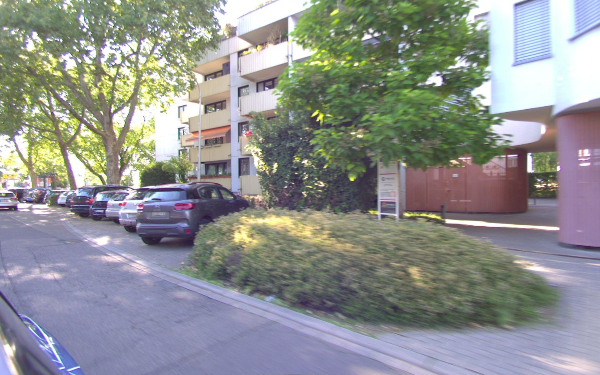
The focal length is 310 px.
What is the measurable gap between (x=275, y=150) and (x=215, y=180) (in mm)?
13846

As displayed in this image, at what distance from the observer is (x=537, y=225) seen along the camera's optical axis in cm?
1071

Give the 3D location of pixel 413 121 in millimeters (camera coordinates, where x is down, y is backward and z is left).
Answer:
(-1404, -6965, -2638)

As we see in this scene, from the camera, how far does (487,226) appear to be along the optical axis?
1090cm

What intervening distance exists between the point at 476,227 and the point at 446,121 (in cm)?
466

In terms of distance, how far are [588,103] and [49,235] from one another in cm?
1604

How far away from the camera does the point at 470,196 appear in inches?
554

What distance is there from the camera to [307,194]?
12325mm

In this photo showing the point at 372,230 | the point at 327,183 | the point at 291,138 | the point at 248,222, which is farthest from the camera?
the point at 291,138

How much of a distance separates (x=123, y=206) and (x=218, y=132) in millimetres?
16130

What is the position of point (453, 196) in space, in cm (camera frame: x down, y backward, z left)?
(45, -1447, -733)

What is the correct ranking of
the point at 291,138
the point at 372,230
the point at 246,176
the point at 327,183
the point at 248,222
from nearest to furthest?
1. the point at 372,230
2. the point at 248,222
3. the point at 327,183
4. the point at 291,138
5. the point at 246,176

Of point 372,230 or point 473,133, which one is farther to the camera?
point 473,133

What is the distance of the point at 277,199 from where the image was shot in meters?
13.7

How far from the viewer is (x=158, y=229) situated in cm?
775

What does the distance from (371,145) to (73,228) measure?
496 inches

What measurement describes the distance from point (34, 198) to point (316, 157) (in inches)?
1517

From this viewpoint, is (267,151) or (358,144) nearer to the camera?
(358,144)

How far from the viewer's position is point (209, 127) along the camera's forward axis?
26.8 m

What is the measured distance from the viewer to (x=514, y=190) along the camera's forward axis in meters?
13.4

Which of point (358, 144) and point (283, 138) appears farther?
point (283, 138)

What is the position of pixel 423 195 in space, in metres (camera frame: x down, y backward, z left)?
(0.41, -15.22, -6.27)

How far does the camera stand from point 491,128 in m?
8.24
